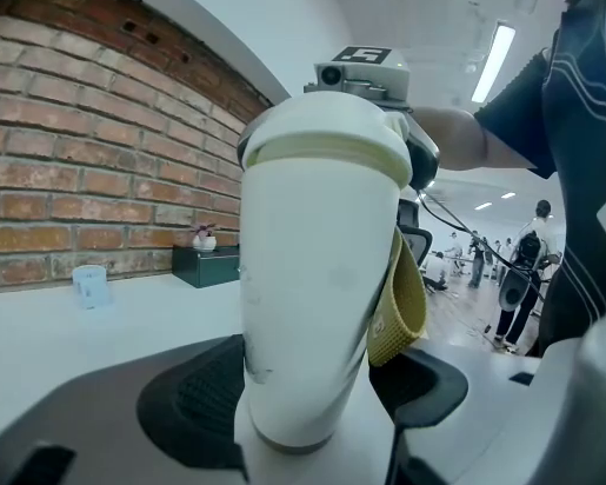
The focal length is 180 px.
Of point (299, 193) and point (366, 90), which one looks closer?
point (299, 193)

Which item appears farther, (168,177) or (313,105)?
(168,177)

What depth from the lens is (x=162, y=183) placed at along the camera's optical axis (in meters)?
0.372

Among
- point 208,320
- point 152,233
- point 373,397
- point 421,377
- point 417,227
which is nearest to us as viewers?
point 421,377

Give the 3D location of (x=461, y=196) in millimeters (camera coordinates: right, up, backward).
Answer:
(3972, 1206, -3507)

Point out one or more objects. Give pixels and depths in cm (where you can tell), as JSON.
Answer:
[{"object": "yellow strap", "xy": [399, 303]}, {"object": "lid", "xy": [325, 115], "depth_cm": 5.0}]

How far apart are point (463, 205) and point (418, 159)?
17.450ft

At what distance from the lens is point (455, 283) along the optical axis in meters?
3.407

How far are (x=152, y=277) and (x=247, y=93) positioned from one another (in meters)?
0.697

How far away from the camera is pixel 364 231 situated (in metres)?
0.054

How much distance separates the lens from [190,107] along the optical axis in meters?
0.384

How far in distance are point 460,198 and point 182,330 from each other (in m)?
5.432

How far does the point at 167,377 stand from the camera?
4.0 cm

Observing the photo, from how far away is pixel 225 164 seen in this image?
21.19 inches

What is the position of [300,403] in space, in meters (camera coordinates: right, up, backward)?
(-0.001, -0.071, -0.062)

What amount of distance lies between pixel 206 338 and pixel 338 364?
209 mm

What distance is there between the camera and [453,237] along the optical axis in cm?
345.7

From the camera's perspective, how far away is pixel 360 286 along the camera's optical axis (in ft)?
0.187
